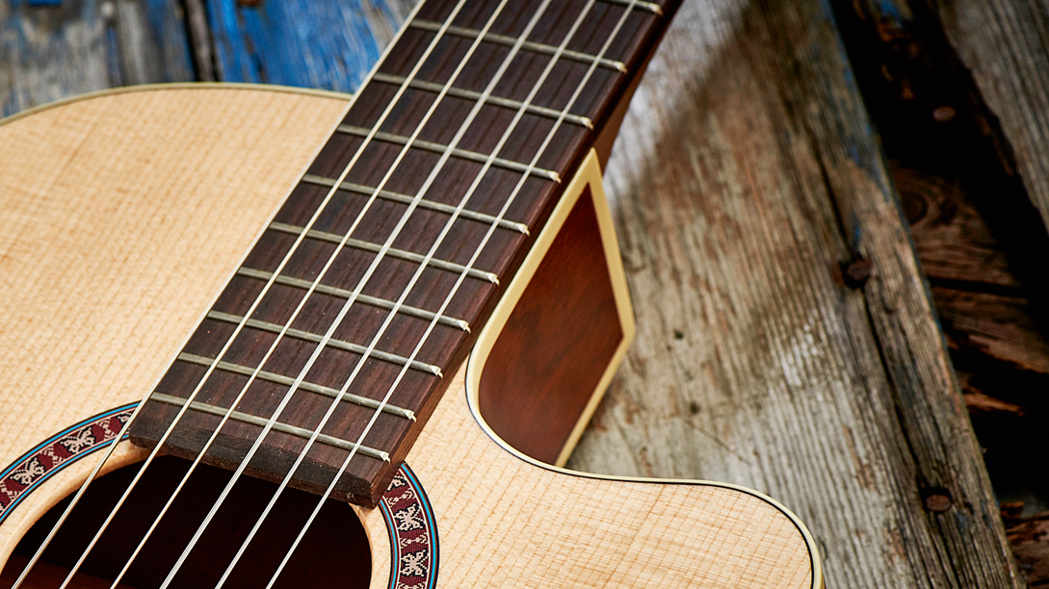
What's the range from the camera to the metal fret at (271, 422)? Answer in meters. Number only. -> 0.386
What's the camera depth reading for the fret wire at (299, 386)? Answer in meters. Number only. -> 0.392
